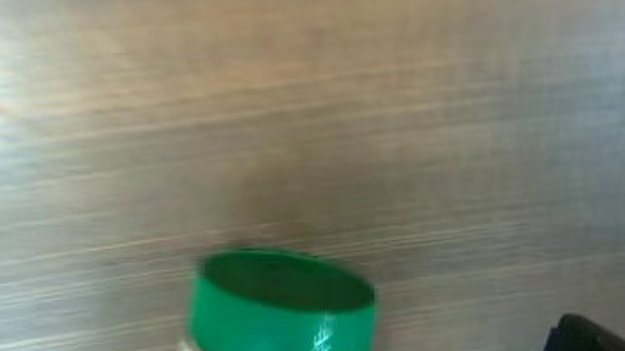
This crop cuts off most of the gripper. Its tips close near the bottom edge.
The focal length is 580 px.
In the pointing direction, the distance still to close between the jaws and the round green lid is 6.2 centimeters.
